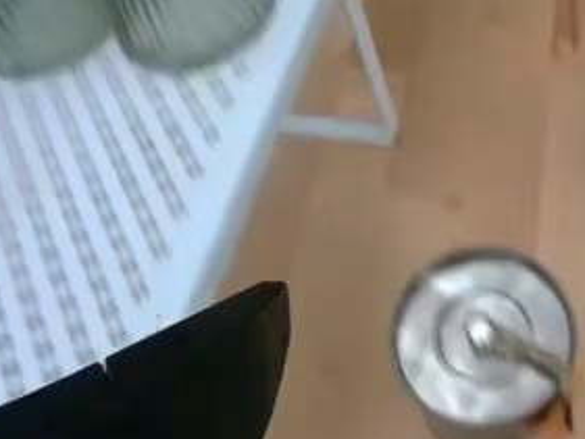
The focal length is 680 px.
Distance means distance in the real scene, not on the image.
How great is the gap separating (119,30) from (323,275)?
177 mm

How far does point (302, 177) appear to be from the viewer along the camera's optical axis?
1.435 ft

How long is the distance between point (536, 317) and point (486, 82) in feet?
0.72

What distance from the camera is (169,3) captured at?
0.895 feet

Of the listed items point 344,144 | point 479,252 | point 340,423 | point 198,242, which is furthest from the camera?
point 344,144

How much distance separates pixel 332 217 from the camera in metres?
0.42

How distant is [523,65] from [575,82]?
0.04 meters

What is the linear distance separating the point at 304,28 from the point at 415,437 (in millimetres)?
205

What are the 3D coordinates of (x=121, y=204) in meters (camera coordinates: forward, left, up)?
(0.262, 0.059, 0.006)

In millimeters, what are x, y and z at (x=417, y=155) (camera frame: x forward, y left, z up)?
(421, -79, 41)

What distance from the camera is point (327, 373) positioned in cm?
36.9

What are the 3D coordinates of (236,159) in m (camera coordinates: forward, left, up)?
(0.257, 0.019, 0.022)

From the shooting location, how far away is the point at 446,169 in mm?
409

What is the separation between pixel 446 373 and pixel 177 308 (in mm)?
106

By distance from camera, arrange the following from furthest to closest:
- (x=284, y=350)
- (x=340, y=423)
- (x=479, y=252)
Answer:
(x=340, y=423) → (x=479, y=252) → (x=284, y=350)

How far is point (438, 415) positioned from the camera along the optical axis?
0.26 meters

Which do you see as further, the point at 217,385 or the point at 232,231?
the point at 232,231

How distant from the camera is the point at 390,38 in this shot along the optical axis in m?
0.48

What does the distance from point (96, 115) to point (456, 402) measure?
0.18 m

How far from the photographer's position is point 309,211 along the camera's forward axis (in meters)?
0.42

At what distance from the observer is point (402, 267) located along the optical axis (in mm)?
386

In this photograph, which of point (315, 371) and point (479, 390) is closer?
point (479, 390)

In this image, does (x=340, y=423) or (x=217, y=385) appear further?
(x=340, y=423)
